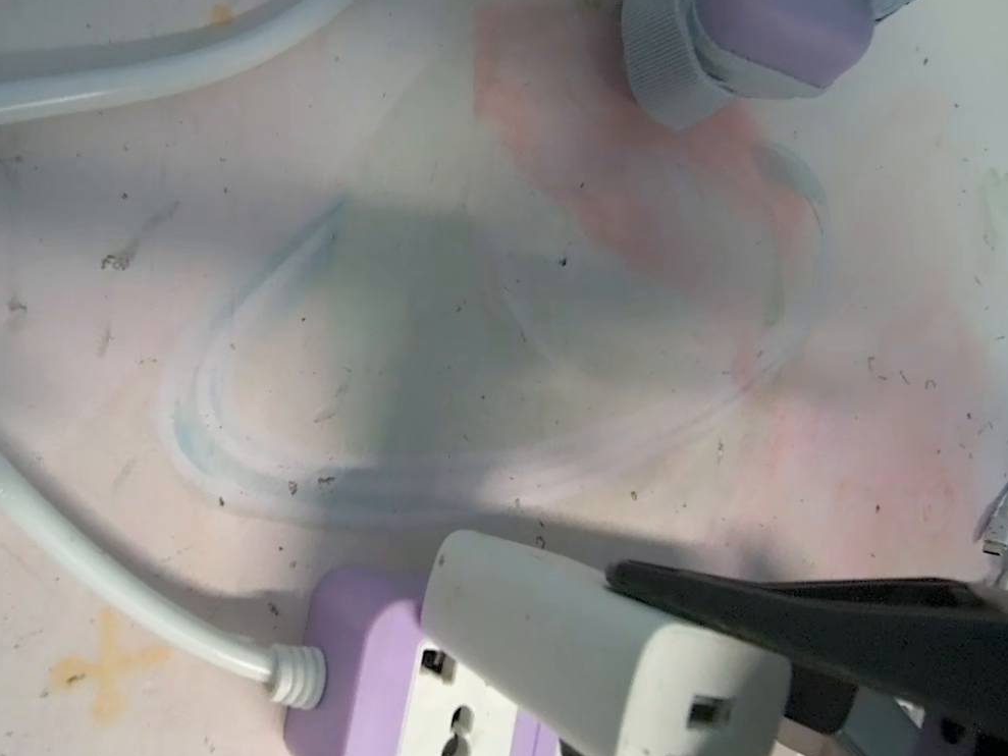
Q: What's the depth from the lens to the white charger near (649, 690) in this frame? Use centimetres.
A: Its depth is about 11.8 centimetres.
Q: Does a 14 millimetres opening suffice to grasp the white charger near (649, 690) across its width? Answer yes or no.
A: No.
